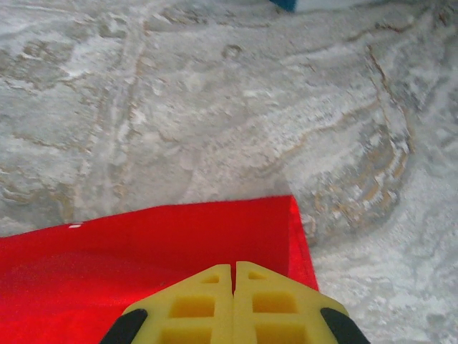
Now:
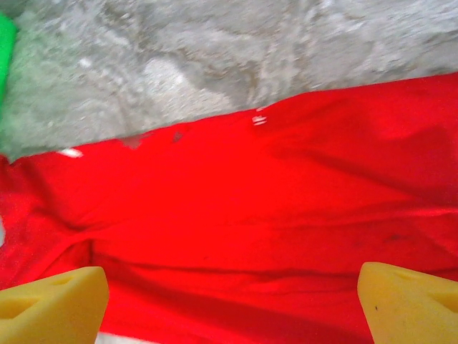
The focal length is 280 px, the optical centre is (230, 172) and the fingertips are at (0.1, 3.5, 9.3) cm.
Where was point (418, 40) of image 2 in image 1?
[235, 173]
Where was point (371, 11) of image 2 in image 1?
[187, 134]
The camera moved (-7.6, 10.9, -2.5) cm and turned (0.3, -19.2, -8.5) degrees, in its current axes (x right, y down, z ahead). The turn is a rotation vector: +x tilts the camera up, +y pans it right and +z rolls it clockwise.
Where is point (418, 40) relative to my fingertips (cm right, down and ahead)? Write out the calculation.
In image 1: (235, 173)
Lens distortion: small
With the camera's turn undone = (235, 173) rotated by (-0.3, 19.2, 8.5) degrees = (332, 183)
Disparity in y = 183 - 40 = 143 px
Pixels from centre = 183 - 172 = 11 px
Depth = (focal length · move down - pixels from centre · move ahead) / disparity = (280 · 10.9 - 11 · (-2.5)) / 143 = (3052 - (-27.5)) / 143 = 3079.5 / 143 = 21.5 cm
Right of the camera ≈ 14.6 cm
Down from the camera ≈ -10.2 cm
From the fingertips = (right, down, depth) - fingertips = (14.6, -10.2, 21.5) - (0.1, 3.5, 9.3) = (14.5, -13.7, 12.2) cm
Would closing now pinch that exact spot? no
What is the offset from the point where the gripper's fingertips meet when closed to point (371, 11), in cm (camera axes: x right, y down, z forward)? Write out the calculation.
In image 1: (187, 134)
Lens distortion: small
With the camera's turn undone = (187, 134) rotated by (-0.3, 19.2, 8.5) degrees = (287, 136)
Disparity in y = 136 - 11 = 125 px
Pixels from centre = 136 - 172 = -36 px
Depth = (focal length · move down - pixels from centre · move ahead) / disparity = (280 · 10.9 - (-36) · (-2.5)) / 125 = (3052 - 90) / 125 = 2962 / 125 = 23.7 cm
Right of the camera ≈ 12.2 cm
Down from the camera ≈ -13.7 cm
From the fingertips = (right, down, depth) - fingertips = (12.2, -13.7, 23.7) - (0.1, 3.5, 9.3) = (12.1, -17.2, 14.4) cm
Would closing now pinch that exact spot? no
